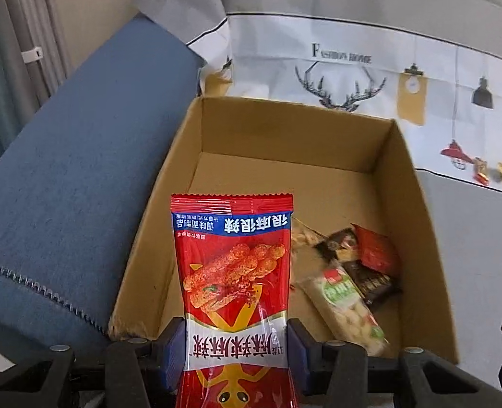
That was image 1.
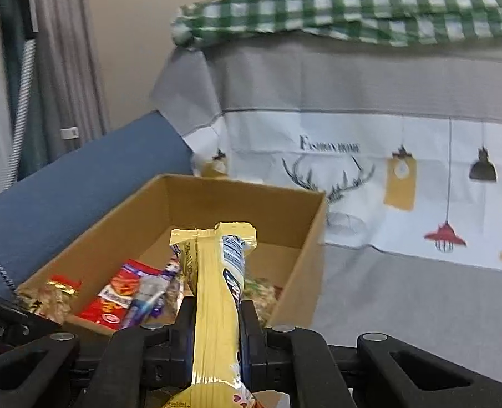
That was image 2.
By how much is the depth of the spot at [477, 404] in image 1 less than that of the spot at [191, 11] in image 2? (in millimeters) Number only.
801
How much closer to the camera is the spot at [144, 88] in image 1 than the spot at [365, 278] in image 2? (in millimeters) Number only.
153
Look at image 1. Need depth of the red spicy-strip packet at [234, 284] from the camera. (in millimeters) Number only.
151
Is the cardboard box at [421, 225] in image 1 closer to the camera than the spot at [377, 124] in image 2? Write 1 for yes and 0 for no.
1
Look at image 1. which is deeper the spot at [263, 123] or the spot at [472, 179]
spot at [472, 179]
